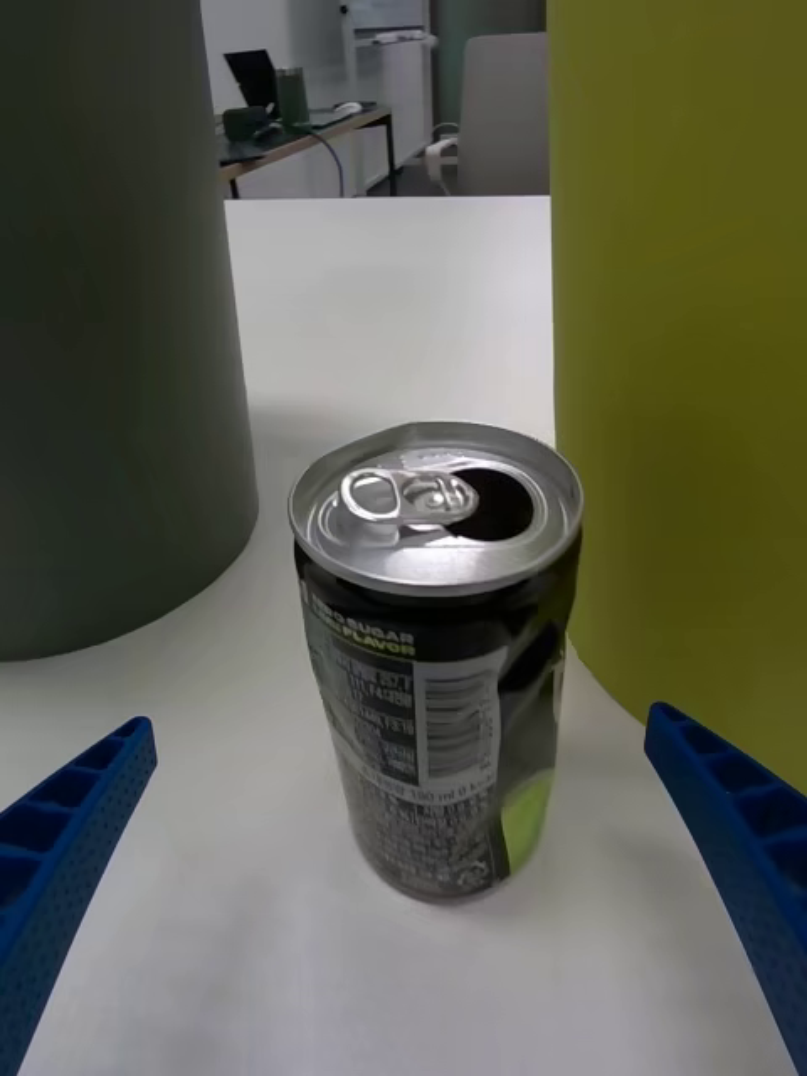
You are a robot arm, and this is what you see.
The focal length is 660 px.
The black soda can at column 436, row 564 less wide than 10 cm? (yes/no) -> yes
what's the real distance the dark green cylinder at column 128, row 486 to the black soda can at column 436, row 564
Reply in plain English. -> Measured in 3D, the distance from the dark green cylinder at column 128, row 486 to the black soda can at column 436, row 564 is 15 cm.
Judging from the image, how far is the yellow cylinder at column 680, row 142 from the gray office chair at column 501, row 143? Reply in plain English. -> The Euclidean distance from the yellow cylinder at column 680, row 142 to the gray office chair at column 501, row 143 measures 215 cm.
